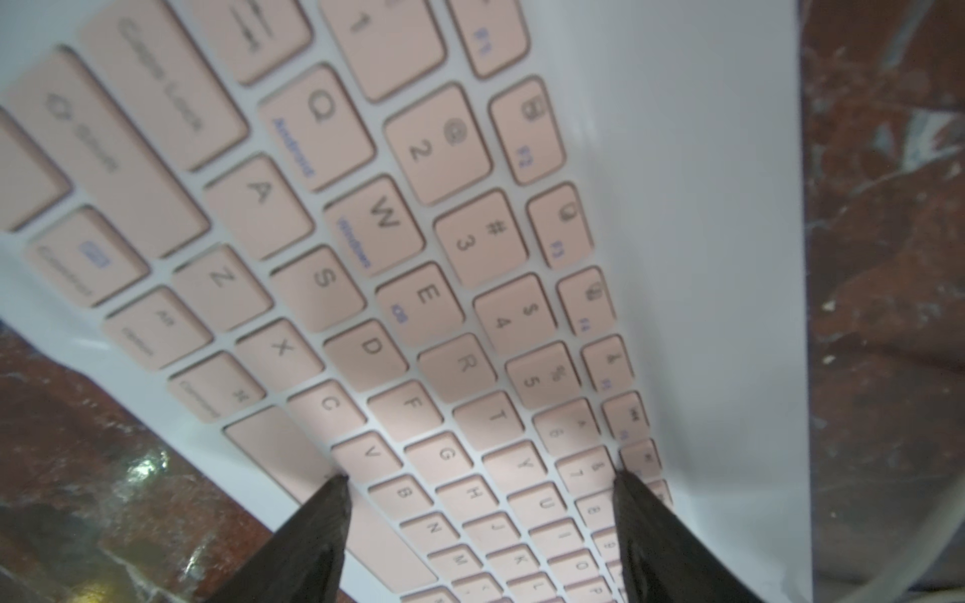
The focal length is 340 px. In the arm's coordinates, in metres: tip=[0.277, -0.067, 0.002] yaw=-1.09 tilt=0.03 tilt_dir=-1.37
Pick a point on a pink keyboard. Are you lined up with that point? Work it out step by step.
Pink keyboard: pixel (387, 333)
Where the gripper would land: (481, 491)
Offset right in the picture ≈ -0.019 m
Offset up in the picture ≈ 0.050 m
Picture right, in the arm's axes = (cos(yaw), sin(yaw)) = (cos(-1.09), sin(-1.09)) = (0.462, -0.887)
Picture up, in the arm's axes = (-sin(yaw), cos(yaw)) = (0.887, 0.462)
Move = offset right · picture right + offset up · picture up = -0.019 · (0.462, -0.887) + 0.050 · (0.887, 0.462) = (0.036, 0.040) m
Target = tip + move = (0.277, -0.067) + (0.036, 0.040) = (0.313, -0.027) m
Distance to move = √(0.036² + 0.040²) = 0.054 m
Lined up (within 0.02 m)? 0.054 ≥ 0.02, so no
